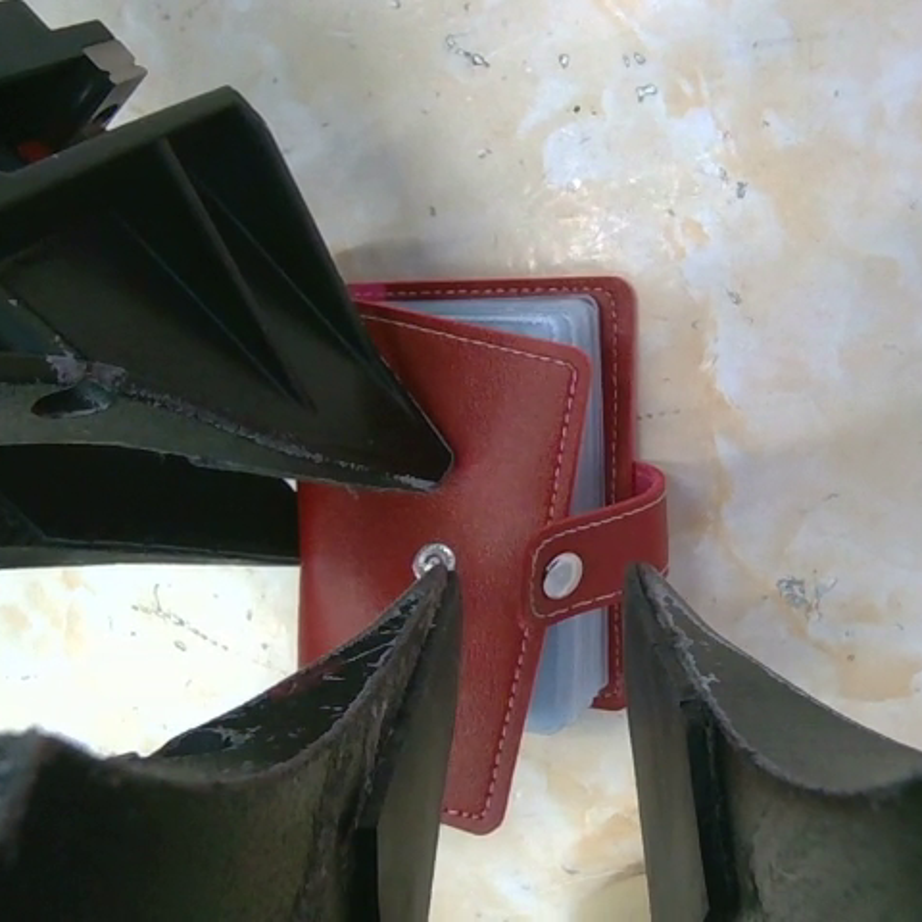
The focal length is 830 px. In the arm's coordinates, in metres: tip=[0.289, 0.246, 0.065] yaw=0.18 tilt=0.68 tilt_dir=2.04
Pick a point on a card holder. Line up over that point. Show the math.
Card holder: at (498, 385)
Where the gripper would land: (556, 559)
Error right in the picture ≈ -0.014 m
Error up in the picture ≈ 0.032 m
Picture right, in the arm's axes = (cos(yaw), sin(yaw)) = (cos(0.18), sin(0.18)) = (0.984, 0.179)
Picture up, in the arm's axes = (-sin(yaw), cos(yaw)) = (-0.179, 0.984)
Move = error right · picture right + error up · picture up = -0.014 · (0.984, 0.179) + 0.032 · (-0.179, 0.984) = (-0.020, 0.029) m
Target = tip + move = (0.289, 0.246) + (-0.020, 0.029) = (0.269, 0.275) m
Distance to move = √((-0.020)² + 0.029²) = 0.035 m
Lined up already (within 0.02 m)? 0.035 ≥ 0.02, so no
